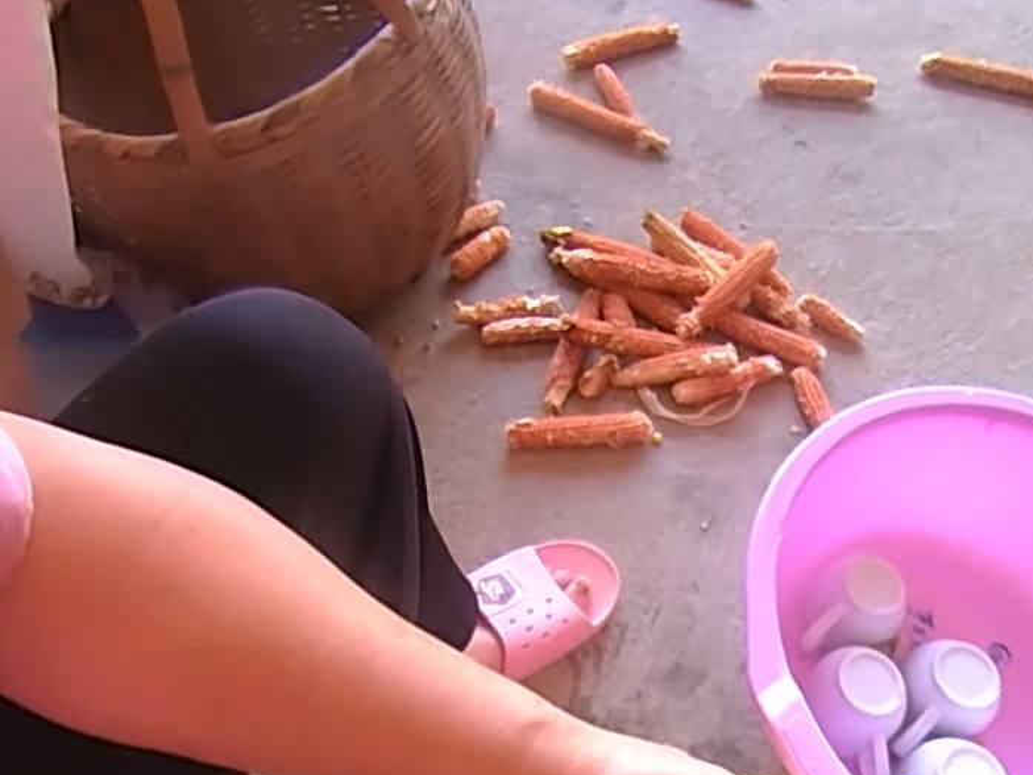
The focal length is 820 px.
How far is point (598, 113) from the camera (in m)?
1.08
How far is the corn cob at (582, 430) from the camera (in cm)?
81.4
